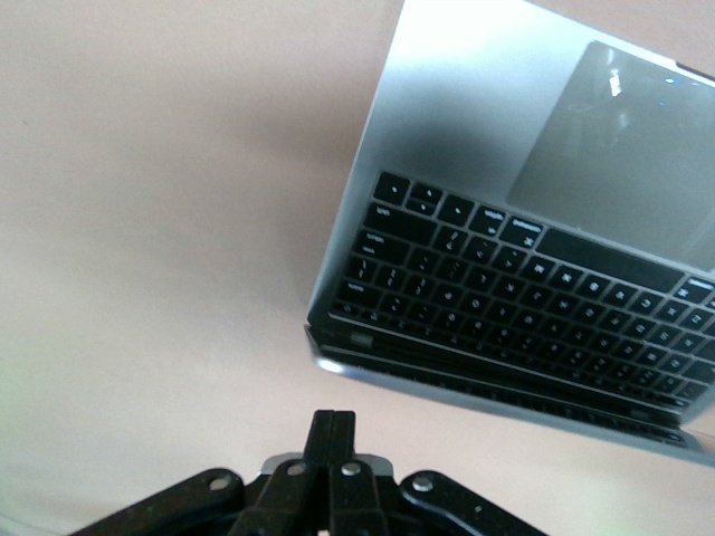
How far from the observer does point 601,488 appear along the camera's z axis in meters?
0.383

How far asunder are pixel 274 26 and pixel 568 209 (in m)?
0.178

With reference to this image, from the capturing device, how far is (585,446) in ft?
1.158

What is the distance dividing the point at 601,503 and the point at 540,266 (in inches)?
11.07

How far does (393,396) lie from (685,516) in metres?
0.311

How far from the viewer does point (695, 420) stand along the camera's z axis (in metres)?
0.328

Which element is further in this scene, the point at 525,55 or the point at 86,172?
the point at 86,172

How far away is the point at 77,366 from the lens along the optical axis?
0.334 m

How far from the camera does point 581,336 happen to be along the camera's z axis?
28.6cm

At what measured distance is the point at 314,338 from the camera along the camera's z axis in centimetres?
28.4

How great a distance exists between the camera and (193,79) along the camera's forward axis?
0.712 feet

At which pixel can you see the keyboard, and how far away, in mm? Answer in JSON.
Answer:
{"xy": [525, 290], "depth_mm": 268}

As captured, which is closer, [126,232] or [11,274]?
[126,232]

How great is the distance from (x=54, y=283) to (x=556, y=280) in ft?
1.078

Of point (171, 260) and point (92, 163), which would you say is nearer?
point (92, 163)

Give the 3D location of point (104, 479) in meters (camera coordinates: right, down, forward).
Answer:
(-0.249, 0.201, 0.416)

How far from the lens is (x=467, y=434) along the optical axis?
1.157 feet

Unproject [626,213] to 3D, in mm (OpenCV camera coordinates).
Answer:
(147, -33, 238)
